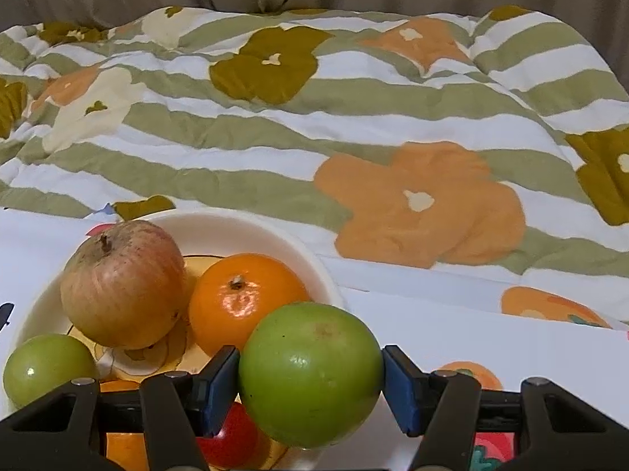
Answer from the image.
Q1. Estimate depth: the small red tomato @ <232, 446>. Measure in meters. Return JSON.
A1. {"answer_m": 0.172}

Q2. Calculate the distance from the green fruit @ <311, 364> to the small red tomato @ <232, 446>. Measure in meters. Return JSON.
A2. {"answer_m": 0.085}

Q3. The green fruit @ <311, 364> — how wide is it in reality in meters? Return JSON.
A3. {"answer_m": 0.043}

